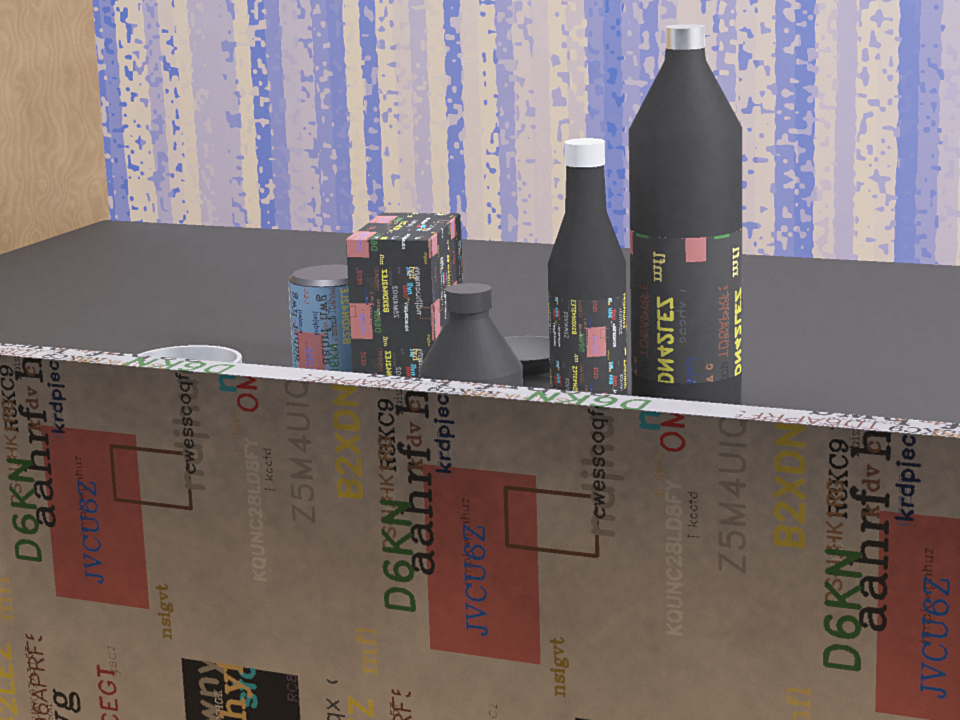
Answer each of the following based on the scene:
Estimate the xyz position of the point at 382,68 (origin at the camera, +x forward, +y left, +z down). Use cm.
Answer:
(416.8, 20.5, -61.3)

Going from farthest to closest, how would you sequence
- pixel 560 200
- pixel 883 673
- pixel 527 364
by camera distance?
pixel 560 200 → pixel 527 364 → pixel 883 673

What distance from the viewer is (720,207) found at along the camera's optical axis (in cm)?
151.3

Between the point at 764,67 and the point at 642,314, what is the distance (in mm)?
2342

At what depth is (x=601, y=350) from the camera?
4.952 ft

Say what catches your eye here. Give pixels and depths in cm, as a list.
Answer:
- bottle [686,232]: 151.2 cm

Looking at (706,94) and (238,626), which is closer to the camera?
(238,626)

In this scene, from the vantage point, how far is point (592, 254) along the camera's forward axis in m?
1.493

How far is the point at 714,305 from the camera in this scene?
153.0 centimetres

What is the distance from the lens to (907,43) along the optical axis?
12.000ft

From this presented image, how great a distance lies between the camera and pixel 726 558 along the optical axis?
889 millimetres

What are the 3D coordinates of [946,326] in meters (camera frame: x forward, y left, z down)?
(1.852, -0.436, -0.031)

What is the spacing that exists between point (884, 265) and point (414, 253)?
31.25 inches

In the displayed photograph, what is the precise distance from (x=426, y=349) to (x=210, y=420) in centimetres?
53.0

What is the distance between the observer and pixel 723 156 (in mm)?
1504

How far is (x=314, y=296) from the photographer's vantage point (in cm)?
156.3

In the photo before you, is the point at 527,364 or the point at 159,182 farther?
the point at 159,182

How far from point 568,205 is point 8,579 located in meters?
0.596
